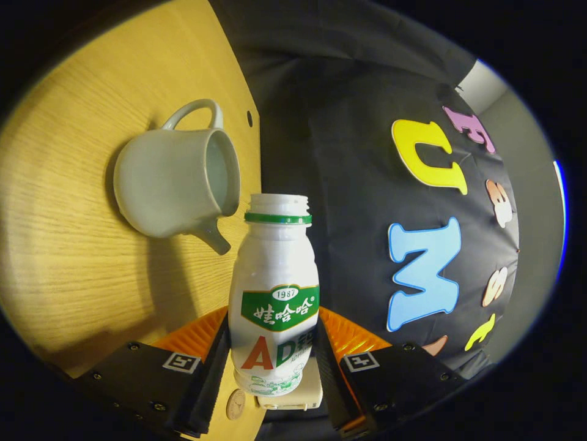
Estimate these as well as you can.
Operator: distance from camera to the lidless teapot at pixel (178, 184)?
Options: 79 millimeters | 37 millimeters
Robot: 79 millimeters
Operator: How far is point (356, 199) from where the picture was taken?
Options: 479 millimeters | 276 millimeters | 159 millimeters
Robot: 479 millimeters
Operator: How far back from the lens is point (365, 128)?
Options: 1080 millimeters | 500 millimeters
Robot: 500 millimeters
Operator: depth from camera for point (398, 101)
Options: 503 millimeters | 2105 millimeters | 246 millimeters | 1029 millimeters
Robot: 503 millimeters
Operator: Need depth of point (196, 345) from the camera.
Options: 72 millimeters | 33 millimeters
Robot: 72 millimeters
Operator: What's the spatial distance between the lidless teapot at pixel (178, 184) and point (361, 226)?
Options: 450 millimeters | 761 millimeters | 267 millimeters | 158 millimeters
Robot: 450 millimeters
Operator: How far into the scene is point (361, 226), counting from the camera?
Options: 468 millimeters | 675 millimeters
Robot: 468 millimeters
Operator: Tell me the distance from the viewpoint to point (378, 223).
Options: 462 millimeters | 957 millimeters
Robot: 462 millimeters
